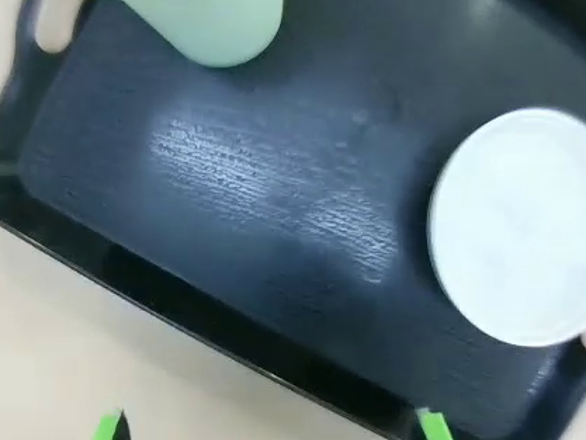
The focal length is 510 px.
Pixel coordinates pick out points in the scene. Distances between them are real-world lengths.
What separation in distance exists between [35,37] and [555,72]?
32.2cm

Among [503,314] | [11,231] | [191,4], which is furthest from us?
[11,231]

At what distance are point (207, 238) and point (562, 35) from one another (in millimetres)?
253

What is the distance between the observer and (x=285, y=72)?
0.279m

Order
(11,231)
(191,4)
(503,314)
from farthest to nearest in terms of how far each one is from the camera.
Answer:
1. (11,231)
2. (503,314)
3. (191,4)

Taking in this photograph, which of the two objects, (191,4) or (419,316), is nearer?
(191,4)

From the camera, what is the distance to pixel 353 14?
0.914 ft

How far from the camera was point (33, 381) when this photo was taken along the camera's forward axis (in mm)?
288

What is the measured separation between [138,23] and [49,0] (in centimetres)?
6.8

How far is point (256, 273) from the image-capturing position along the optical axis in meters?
0.282

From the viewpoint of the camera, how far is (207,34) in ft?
0.696

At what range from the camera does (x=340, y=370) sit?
0.281 m

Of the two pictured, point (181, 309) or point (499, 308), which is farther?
point (181, 309)

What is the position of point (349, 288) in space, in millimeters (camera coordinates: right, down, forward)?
(32, 38, 282)

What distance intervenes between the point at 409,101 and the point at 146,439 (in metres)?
0.257

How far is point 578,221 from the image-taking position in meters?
0.245

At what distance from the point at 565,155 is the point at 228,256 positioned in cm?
19.4

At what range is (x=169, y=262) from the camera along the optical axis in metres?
0.282

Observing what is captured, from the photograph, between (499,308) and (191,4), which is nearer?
(191,4)

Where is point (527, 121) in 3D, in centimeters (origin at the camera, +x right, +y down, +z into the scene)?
(11.6, -5.1, 23.2)

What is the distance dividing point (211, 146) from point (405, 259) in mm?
125

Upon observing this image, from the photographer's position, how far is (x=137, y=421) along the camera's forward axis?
28.8 centimetres

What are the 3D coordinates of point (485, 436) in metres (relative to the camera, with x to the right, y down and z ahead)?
(0.122, 0.132, 0.283)
